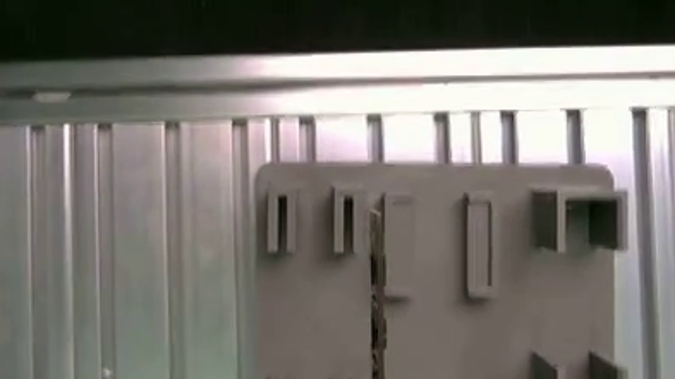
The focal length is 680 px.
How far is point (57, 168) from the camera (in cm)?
39.7
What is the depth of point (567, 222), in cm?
39.3
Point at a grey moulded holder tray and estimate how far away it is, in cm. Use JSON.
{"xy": [498, 249], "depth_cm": 38.4}
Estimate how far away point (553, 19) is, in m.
1.192
